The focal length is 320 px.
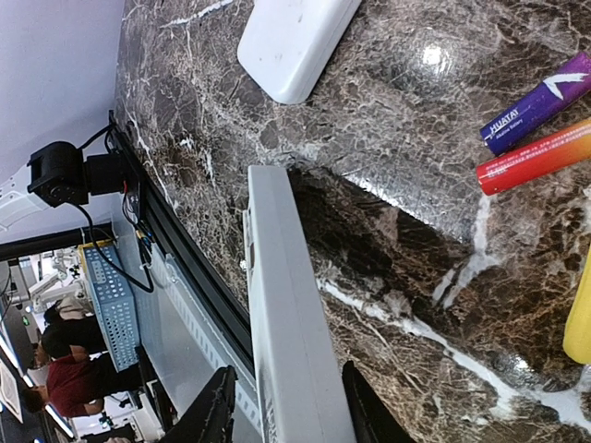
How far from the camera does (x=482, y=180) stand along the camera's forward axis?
0.268 ft

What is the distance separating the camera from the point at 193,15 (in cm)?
22.1

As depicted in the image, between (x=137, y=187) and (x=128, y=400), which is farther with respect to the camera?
(x=128, y=400)

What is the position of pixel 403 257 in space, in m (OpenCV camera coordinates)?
(0.047, 0.014, 0.120)

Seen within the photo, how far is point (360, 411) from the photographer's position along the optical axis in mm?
69

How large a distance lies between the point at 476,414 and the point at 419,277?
0.219 feet

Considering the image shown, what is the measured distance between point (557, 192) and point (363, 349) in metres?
0.112

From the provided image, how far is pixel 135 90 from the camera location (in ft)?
1.261

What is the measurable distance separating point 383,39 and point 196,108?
0.174 metres

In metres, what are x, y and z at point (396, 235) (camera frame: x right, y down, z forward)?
(0.044, 0.005, 0.121)

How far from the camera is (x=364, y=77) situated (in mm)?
118

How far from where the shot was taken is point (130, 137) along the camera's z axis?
1.401 feet

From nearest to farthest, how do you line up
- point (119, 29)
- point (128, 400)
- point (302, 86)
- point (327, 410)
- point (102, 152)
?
point (327, 410)
point (302, 86)
point (119, 29)
point (102, 152)
point (128, 400)

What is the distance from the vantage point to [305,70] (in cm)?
12.3

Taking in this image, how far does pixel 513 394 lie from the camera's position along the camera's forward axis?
0.086 m

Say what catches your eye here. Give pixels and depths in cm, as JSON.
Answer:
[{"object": "purple-blue battery", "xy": [540, 103], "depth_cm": 6.3}, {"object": "red battery", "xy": [536, 155], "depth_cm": 6.7}]

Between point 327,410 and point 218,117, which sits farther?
point 218,117
